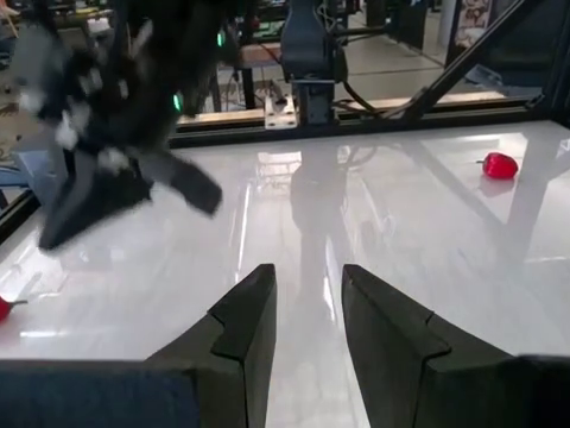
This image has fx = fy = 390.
<question>Which one is deeper in the image, pixel x=16, y=196 or pixel x=354, y=258?</question>
<answer>pixel x=16, y=196</answer>
<question>Which is further into the scene, pixel x=413, y=245 or pixel x=118, y=96?</question>
<answer>pixel x=413, y=245</answer>
<question>Figure out whether pixel x=436, y=326 or pixel x=23, y=124 is nearer the camera.</question>
<answer>pixel x=436, y=326</answer>
<question>How far off is pixel x=56, y=167 from whoever took this picture (mm)? Digits only.</question>
<answer>264</answer>
<question>What is the true 3D distance from pixel x=354, y=258 to pixel x=23, y=124 (mm)? Digits only.</question>
<answer>4194</answer>
<question>Length of the straight line joining pixel x=56, y=167 and pixel x=436, y=326 (mm)? Digits only.</question>
<answer>275</answer>
<question>How much distance lies between pixel x=413, y=245 and pixel x=16, y=196, point to point (mm)? Digits only.</question>
<answer>483</answer>
